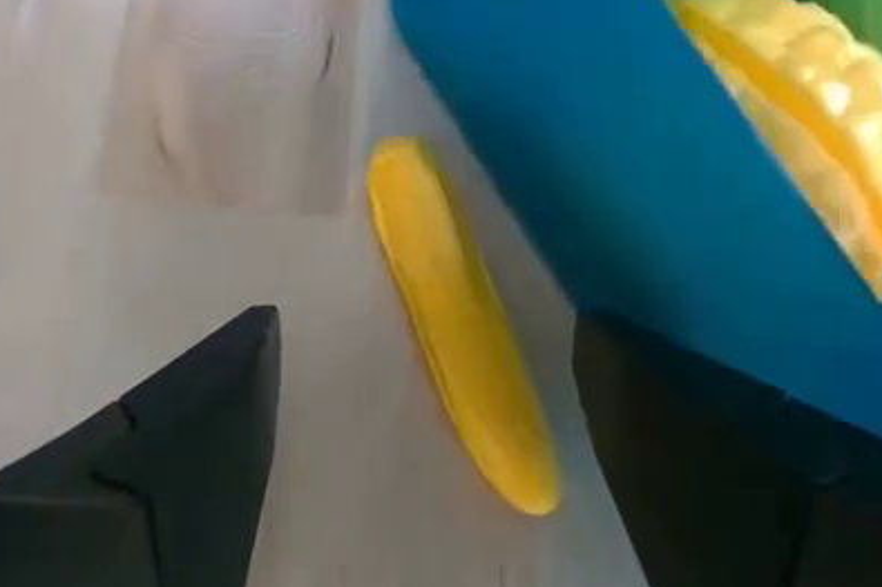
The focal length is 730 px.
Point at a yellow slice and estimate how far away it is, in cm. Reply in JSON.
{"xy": [434, 260], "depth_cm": 11.7}
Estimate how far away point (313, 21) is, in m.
0.14
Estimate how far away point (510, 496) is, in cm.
11.2
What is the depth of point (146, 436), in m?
0.07
